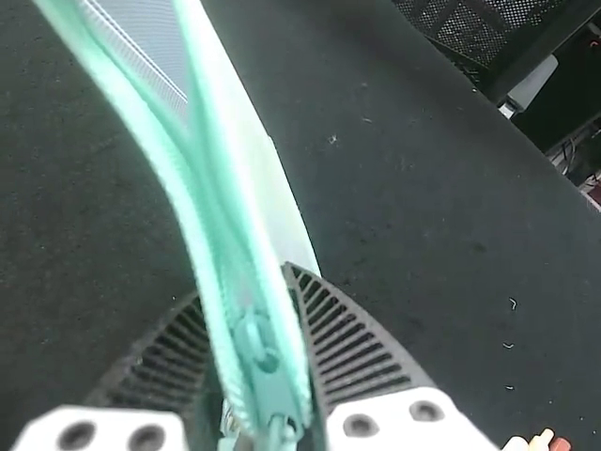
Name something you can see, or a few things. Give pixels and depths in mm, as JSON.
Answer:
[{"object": "zipper slider", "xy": [264, 361], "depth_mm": 101}]

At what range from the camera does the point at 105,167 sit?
0.280 meters

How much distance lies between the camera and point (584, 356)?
325 mm

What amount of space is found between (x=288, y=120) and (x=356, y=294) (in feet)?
0.490

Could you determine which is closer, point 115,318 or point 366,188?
point 115,318

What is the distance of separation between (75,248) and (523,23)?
55.5cm

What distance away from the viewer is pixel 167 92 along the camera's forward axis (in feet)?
0.337

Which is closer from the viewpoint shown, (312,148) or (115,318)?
(115,318)

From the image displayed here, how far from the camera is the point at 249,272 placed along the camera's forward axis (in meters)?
0.103

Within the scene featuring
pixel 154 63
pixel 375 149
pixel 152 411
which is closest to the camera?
pixel 152 411

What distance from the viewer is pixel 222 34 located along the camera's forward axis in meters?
0.365

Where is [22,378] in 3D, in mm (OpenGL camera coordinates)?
(-140, -80, -217)

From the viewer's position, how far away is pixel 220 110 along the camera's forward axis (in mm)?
100

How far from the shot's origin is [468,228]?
0.350 metres

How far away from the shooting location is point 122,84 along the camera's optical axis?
0.335 feet

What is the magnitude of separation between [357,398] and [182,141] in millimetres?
70

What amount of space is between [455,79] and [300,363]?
41.5cm

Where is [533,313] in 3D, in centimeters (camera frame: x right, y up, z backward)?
(18.3, -7.2, -33.0)
